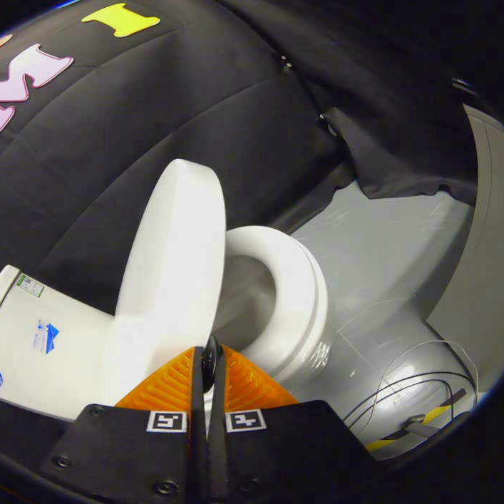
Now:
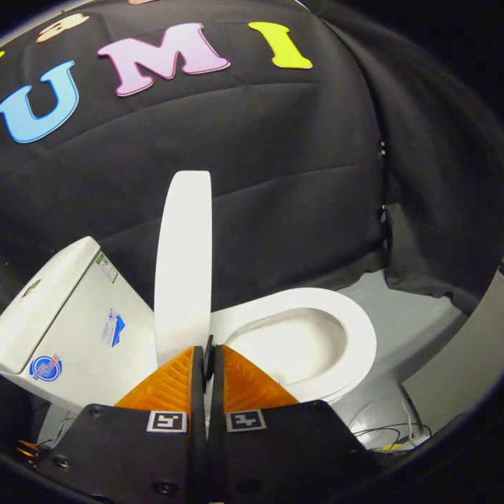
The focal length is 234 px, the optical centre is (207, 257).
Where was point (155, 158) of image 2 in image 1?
[47, 170]
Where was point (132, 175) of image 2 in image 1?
[37, 191]
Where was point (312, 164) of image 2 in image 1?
[202, 102]
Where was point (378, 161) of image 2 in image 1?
[287, 74]
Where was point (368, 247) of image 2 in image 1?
[332, 161]
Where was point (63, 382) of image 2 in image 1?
[7, 388]
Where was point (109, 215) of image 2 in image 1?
[38, 237]
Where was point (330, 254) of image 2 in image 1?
[284, 188]
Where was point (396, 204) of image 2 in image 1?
[333, 108]
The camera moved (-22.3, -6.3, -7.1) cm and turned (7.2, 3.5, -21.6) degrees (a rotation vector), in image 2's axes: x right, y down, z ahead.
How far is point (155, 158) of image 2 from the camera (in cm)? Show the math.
Match in image 1: (47, 170)
Lens distortion: too large to triangulate
Depth ≈ 60.9 cm
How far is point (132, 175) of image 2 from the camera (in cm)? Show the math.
Match in image 1: (37, 191)
Lens distortion: too large to triangulate
Depth ≈ 62.6 cm
